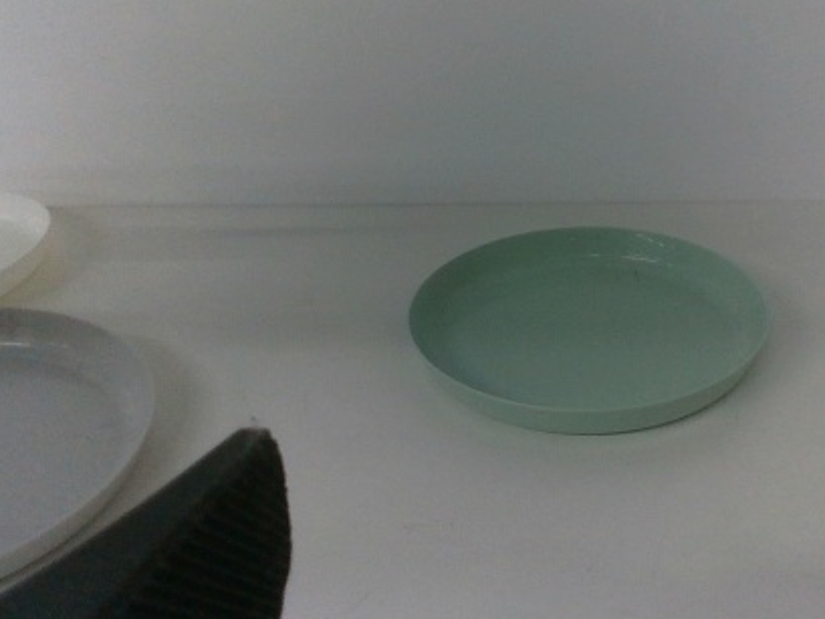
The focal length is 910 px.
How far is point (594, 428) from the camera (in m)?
0.408
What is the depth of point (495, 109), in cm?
62.2
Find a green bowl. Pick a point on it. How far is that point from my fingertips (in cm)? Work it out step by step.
Where the fingertips would meet: pixel (559, 506), depth ≈ 11.9 cm
Green bowl: pixel (590, 327), depth ≈ 49.4 cm
Ahead = object depth - fingertip depth = 49.4 - 11.9 = 37.5 cm
Right of the fingertips ≈ 4.0 cm
Down from the fingertips ≈ 0.4 cm
Total distance = √(ahead² + right² + down²) = √(37.5² + 4.0² + 0.4²) = 37.7 cm
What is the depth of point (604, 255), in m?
0.558
